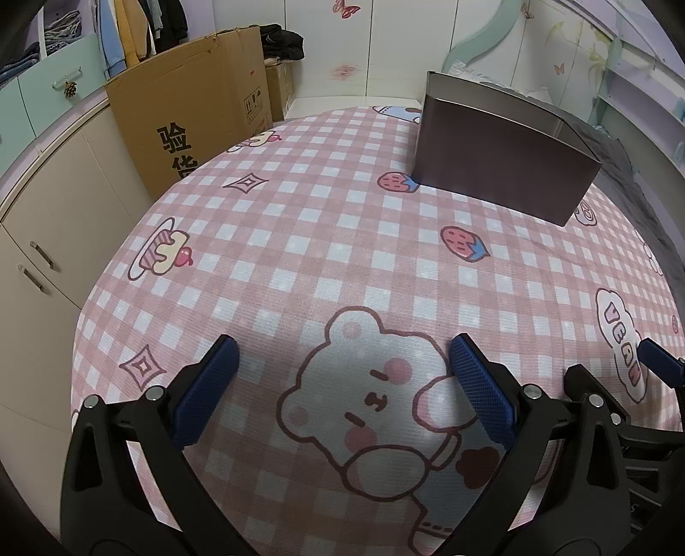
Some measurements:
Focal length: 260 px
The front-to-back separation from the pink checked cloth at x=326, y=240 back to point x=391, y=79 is 92.8 cm.
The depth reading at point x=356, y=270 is 13.7 cm.
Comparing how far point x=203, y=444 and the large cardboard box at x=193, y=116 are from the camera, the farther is the large cardboard box at x=193, y=116.
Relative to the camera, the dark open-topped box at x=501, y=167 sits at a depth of 15.0 cm.
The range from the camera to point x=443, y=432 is 8.8 cm.
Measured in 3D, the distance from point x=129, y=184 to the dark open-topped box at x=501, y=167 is 101.3 cm.
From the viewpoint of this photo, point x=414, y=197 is 17.3 cm away.
